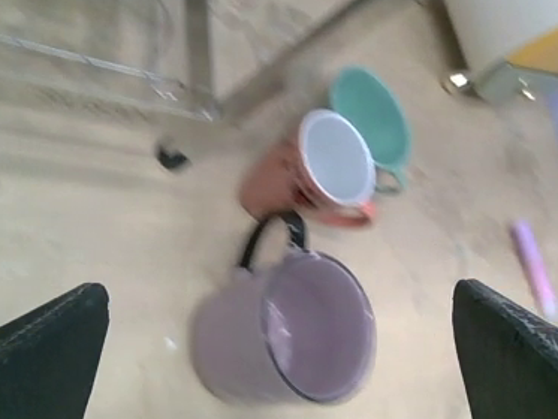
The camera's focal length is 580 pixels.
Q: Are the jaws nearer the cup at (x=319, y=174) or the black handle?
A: black handle
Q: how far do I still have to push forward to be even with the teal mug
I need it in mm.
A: 335
